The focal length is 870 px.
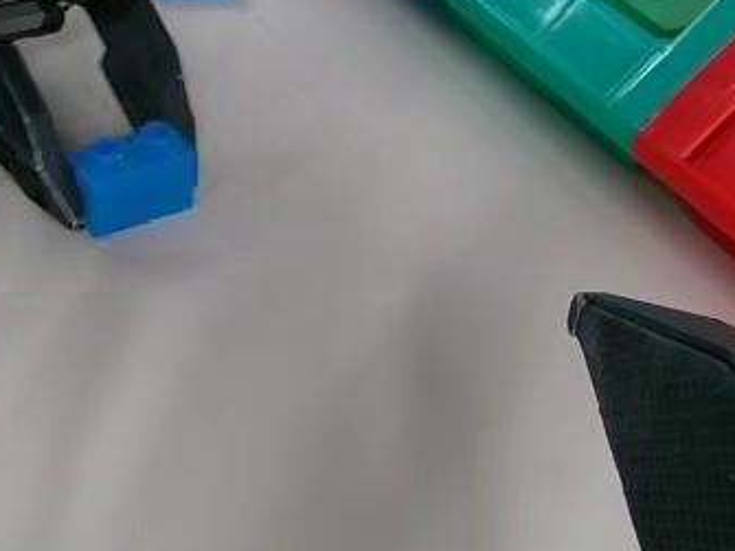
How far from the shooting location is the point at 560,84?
0.276 meters

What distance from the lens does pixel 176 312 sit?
0.721ft

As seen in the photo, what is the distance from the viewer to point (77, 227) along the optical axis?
220 millimetres

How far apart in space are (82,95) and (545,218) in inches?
5.85

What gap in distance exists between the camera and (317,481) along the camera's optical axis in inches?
7.61

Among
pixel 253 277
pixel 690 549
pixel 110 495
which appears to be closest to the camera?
pixel 690 549

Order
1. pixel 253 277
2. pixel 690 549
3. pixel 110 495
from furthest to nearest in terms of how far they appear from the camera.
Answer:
1. pixel 253 277
2. pixel 110 495
3. pixel 690 549

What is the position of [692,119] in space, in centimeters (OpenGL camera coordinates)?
(8.7, 4.2, -24.8)

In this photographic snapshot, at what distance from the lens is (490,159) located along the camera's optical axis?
0.282 m

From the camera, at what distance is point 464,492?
19.8 cm

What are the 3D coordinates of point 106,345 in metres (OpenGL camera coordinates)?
(-0.065, -0.017, -0.209)

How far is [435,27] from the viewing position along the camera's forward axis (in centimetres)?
33.5

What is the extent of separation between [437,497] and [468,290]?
0.064 meters

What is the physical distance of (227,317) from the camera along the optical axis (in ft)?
0.727

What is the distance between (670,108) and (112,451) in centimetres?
17.5

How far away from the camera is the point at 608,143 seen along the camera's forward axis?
288 millimetres

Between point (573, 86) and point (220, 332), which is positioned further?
point (573, 86)

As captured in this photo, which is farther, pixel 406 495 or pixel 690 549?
pixel 406 495

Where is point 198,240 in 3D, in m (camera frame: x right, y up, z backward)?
(-0.047, 0.010, -0.239)

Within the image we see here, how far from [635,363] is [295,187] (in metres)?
0.175

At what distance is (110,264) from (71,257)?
11 millimetres

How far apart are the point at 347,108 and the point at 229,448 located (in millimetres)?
138

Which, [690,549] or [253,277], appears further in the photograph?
[253,277]
